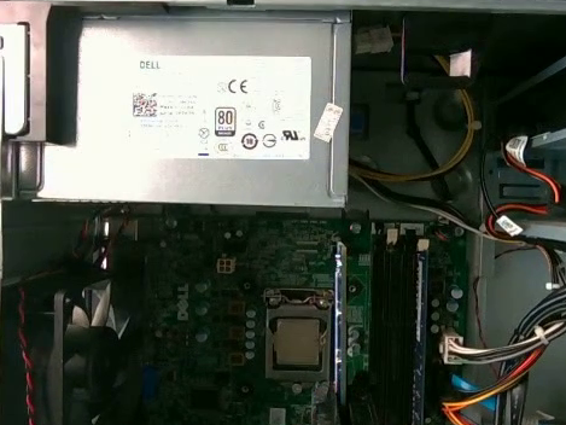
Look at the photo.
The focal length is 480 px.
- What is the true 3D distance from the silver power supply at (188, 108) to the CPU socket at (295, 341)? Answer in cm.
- The estimated distance from the CPU socket at (295, 341) to the silver power supply at (188, 108) is 19.5 cm.
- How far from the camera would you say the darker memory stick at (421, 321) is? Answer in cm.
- The distance from the camera to the darker memory stick at (421, 321) is 31.7 cm.
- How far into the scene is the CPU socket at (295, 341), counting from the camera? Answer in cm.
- The distance between the lens and the CPU socket at (295, 341) is 33.7 cm.
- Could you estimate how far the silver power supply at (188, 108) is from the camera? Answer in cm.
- Along the camera's viewing axis, the silver power supply at (188, 108) is 20.3 cm out.
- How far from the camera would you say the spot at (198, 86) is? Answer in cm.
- The camera's distance to the spot at (198, 86) comes out to 20.2 cm.
